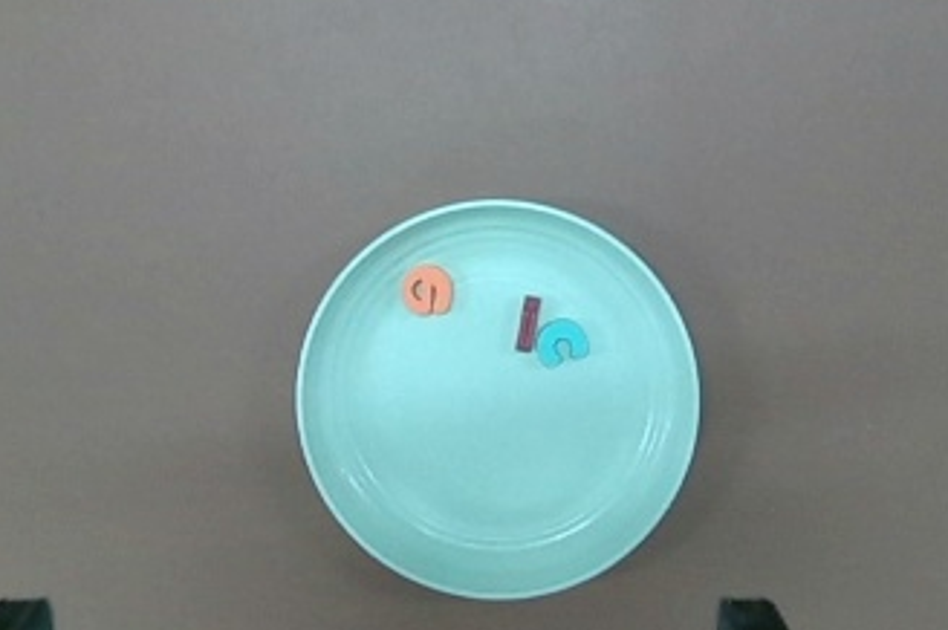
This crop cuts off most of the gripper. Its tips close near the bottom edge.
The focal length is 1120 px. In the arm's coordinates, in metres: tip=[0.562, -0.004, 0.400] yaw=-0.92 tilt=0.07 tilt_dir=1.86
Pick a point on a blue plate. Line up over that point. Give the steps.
Blue plate: pixel (498, 475)
Spot straight below the gripper: (493, 273)
Gap right in the picture ≈ 0.001 m
Gap up in the picture ≈ -0.103 m
Picture right, in the arm's axes = (cos(yaw), sin(yaw)) = (cos(-0.92), sin(-0.92)) = (0.606, -0.796)
Picture up, in the arm's axes = (-sin(yaw), cos(yaw)) = (0.796, 0.606)
Move = gap right × picture right + gap up × picture up = 0.001 × (0.606, -0.796) + (-0.103) × (0.796, 0.606) = (-0.081, -0.063) m
Goal = tip + move = (0.562, -0.004) + (-0.081, -0.063) = (0.481, -0.067) m
Length of the move = √((-0.081)² + (-0.063)²) = 0.103 m
Lined up before the move (within 0.02 m)? 0.103 ≥ 0.02, so no
